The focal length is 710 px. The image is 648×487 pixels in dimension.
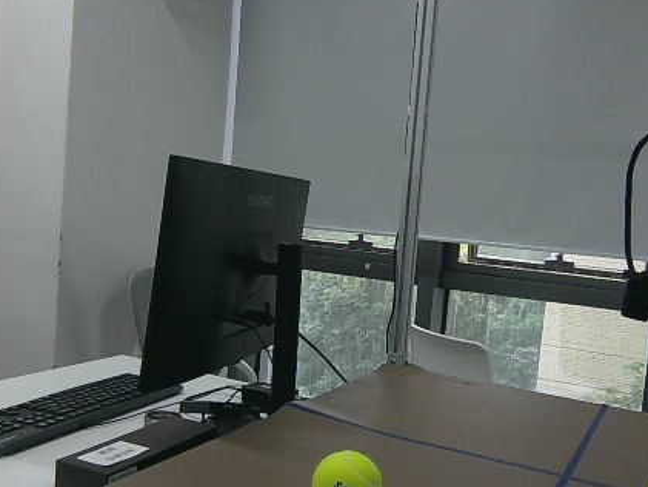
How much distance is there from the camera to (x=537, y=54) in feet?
7.90

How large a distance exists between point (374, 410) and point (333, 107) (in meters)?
1.82

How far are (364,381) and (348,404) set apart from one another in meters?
0.14

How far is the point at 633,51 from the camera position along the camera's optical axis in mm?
2291

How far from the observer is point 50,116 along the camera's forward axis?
221.2 cm

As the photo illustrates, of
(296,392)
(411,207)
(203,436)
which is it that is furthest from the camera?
(411,207)

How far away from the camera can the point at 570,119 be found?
93.46 inches

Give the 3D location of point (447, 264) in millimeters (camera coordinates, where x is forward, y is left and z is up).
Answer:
(2762, -480, -81)

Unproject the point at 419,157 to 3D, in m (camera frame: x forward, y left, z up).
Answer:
(1.322, -0.177, 0.158)

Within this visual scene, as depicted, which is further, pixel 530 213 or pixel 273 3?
pixel 273 3

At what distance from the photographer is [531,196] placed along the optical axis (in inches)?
95.55

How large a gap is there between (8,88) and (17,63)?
0.268ft

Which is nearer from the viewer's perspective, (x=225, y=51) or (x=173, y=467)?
(x=173, y=467)

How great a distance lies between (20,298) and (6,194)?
0.33 m

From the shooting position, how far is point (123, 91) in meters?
2.38

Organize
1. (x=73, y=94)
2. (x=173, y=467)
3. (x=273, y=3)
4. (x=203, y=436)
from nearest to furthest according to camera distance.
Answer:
(x=173, y=467)
(x=203, y=436)
(x=73, y=94)
(x=273, y=3)

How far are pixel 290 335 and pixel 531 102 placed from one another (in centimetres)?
160.2

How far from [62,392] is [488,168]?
5.460ft

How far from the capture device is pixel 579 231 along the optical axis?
2367 mm

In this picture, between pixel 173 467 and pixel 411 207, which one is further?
pixel 411 207

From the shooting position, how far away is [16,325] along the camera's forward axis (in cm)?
228.6

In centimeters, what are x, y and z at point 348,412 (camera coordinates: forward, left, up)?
(103.5, -3.6, -24.6)

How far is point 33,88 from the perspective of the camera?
2.23 m
